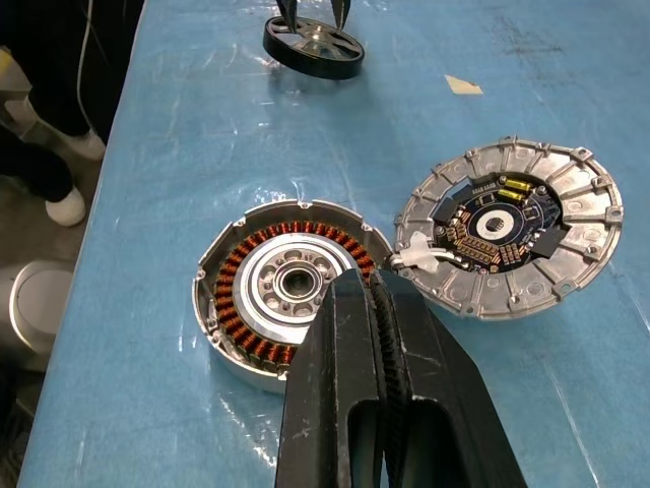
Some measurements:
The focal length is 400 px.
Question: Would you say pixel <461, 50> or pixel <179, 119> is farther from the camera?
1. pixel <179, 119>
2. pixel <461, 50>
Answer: 2

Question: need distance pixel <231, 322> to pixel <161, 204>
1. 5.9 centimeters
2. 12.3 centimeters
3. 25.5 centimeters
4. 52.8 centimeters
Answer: 2

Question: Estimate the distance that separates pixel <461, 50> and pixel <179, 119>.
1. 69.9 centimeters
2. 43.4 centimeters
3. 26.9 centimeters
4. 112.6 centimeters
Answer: 3

